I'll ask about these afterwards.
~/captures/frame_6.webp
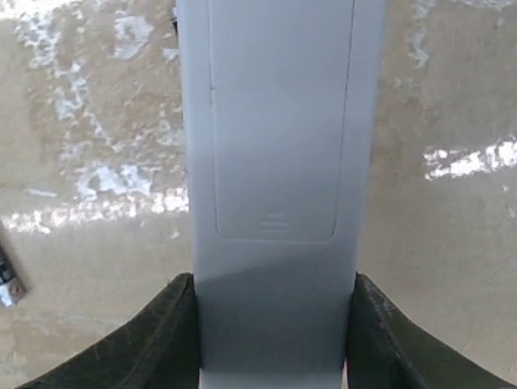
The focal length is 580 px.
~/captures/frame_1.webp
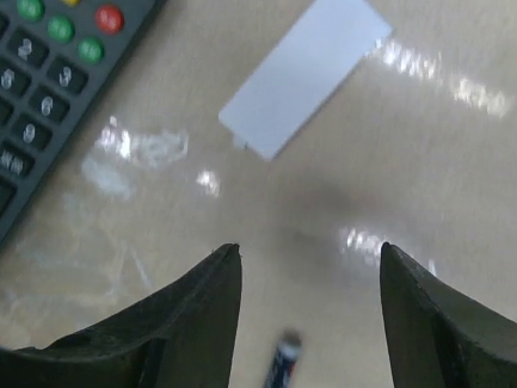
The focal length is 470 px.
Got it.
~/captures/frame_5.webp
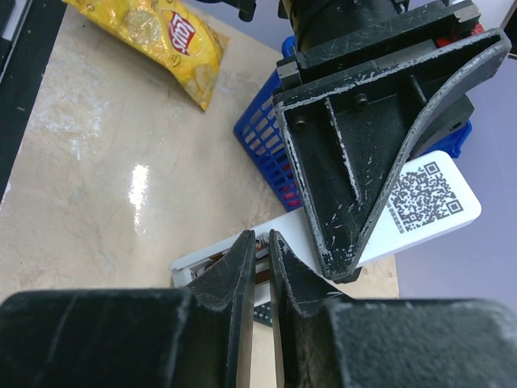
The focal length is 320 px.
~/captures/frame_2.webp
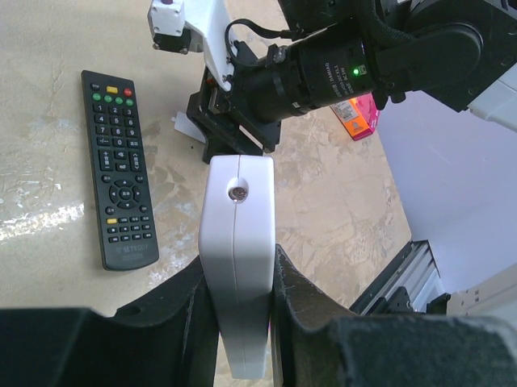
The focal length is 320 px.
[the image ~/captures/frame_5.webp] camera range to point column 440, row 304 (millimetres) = 33
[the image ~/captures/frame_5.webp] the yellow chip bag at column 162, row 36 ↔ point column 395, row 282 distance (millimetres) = 641
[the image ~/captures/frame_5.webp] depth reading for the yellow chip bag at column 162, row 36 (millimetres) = 456
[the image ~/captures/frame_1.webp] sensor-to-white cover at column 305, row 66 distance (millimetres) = 157
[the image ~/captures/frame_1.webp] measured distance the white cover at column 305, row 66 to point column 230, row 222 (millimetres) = 63
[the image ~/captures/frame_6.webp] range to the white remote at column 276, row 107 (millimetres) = 109
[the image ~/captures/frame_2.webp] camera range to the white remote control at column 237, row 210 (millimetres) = 83
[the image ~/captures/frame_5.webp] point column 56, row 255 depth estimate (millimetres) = 361
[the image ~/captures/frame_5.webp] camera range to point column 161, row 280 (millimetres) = 418
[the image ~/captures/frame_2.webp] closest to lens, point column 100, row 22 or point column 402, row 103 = point column 100, row 22
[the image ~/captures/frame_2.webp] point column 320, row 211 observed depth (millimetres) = 505
